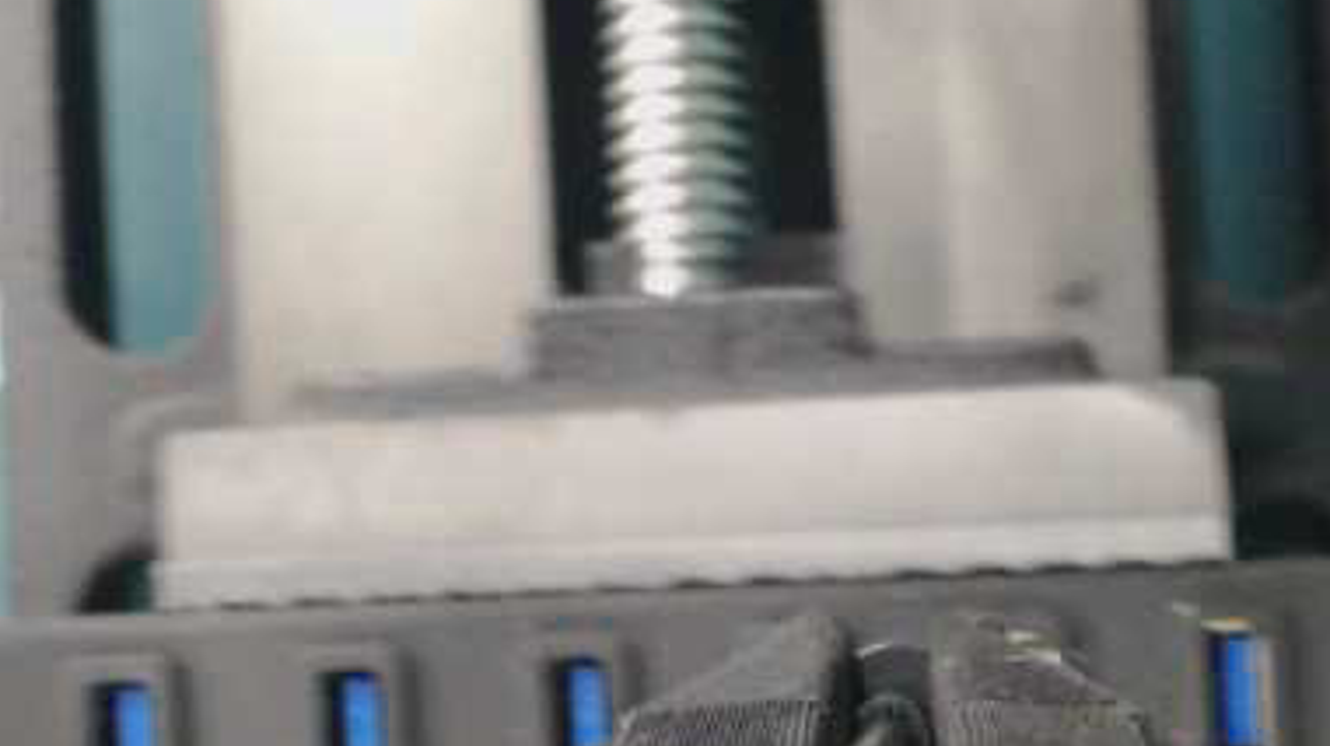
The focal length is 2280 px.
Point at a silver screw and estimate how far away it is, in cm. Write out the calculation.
Pixel: (680, 152)
Edge pixels: (602, 38), (742, 30)
Span in pixels = √((742 - 602)² + (38 - 30)²) = 140 px
Actual span ≈ 1.4 cm
Distance = focal length × actual span / span in pixels = 2280 × 1.4 / 140 = 22.8 cm
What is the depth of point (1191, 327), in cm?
26.1
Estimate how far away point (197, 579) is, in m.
0.216
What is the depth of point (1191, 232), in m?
0.265
